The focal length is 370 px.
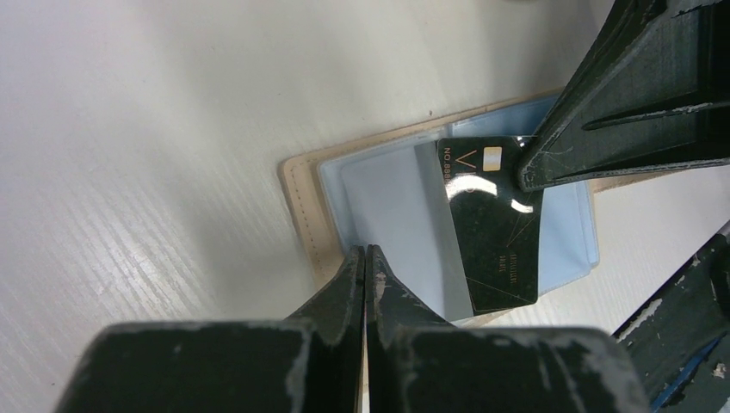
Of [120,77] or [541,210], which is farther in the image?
[541,210]

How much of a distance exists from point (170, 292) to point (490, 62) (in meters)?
0.171

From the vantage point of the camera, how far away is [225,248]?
0.140 m

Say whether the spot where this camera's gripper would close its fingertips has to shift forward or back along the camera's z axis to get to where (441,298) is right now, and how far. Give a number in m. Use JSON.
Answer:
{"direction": "forward", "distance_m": 0.019}

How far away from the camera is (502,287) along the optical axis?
0.176 m

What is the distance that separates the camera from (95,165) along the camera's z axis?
123mm

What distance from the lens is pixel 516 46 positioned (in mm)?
184

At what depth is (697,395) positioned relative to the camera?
256 millimetres

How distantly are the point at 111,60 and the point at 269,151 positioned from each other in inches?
2.30

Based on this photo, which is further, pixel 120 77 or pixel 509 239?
pixel 509 239

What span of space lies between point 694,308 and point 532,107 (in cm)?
19.8

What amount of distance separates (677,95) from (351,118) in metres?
0.128

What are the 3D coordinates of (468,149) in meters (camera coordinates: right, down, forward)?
(0.044, -0.026, 0.166)

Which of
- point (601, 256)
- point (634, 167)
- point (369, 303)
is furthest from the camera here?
point (601, 256)

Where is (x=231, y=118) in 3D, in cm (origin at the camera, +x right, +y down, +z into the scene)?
(-5.2, -3.3, 13.8)

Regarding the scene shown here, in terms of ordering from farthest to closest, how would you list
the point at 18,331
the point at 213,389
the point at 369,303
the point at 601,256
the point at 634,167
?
the point at 601,256
the point at 634,167
the point at 18,331
the point at 369,303
the point at 213,389

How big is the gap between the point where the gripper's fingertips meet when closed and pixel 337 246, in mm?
12

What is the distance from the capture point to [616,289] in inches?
8.83

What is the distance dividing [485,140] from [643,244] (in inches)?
5.75

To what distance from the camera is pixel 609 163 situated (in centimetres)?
15.9

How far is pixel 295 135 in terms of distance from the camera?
5.78 inches

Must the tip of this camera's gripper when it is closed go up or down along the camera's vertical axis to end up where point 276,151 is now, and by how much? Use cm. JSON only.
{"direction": "up", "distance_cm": 4.1}

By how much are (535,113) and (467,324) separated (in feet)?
0.360

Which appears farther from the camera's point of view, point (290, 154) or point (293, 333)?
point (290, 154)

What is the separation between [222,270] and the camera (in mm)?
140

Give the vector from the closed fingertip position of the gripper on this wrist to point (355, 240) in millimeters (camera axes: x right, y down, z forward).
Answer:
(-5, -5, 3)

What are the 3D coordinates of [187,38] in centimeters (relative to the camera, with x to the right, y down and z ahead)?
(-6.5, -6.0, 13.0)
